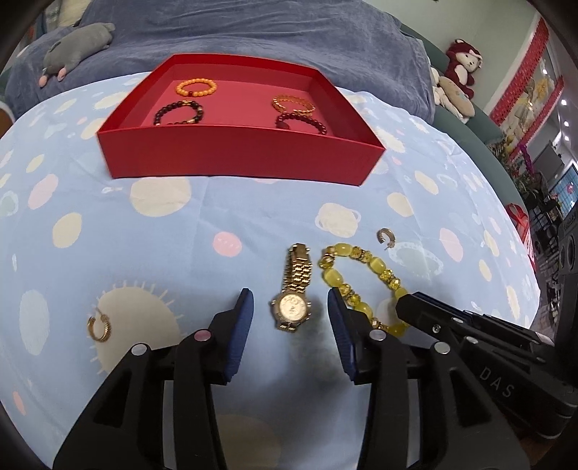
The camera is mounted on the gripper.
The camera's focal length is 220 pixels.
Q: Determine whether point (345, 416) is located at a distance greater than 20 centimeters from the camera.
A: No
Q: what is distance of point (200, 304) to the camera
A rough figure will do.
A: 12 centimeters
Q: What's the depth of point (135, 153) in this frame? A rough figure will do.
A: 13 centimeters
